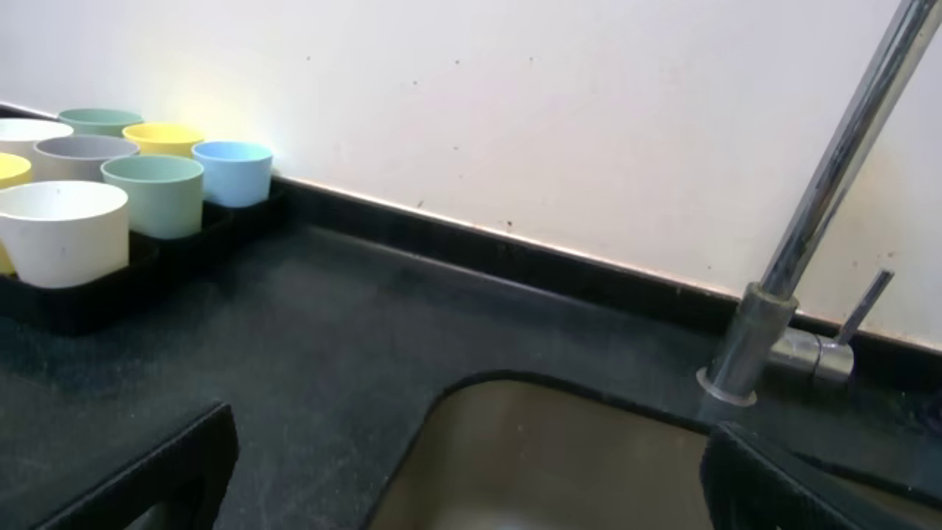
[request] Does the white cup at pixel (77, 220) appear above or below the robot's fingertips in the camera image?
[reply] Above.
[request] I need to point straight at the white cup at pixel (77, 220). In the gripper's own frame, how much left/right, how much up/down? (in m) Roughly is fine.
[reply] Left: 0.26 m, down: 0.04 m.
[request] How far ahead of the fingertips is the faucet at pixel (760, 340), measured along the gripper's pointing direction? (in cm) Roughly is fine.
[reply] 24 cm.
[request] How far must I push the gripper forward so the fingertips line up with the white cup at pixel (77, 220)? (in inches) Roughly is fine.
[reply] 9 in.
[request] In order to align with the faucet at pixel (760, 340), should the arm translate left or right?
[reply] Right.
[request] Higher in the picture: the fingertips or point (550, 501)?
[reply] The fingertips.
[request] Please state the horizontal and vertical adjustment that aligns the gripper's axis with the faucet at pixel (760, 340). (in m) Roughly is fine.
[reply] Right: 0.22 m, down: 0.15 m.
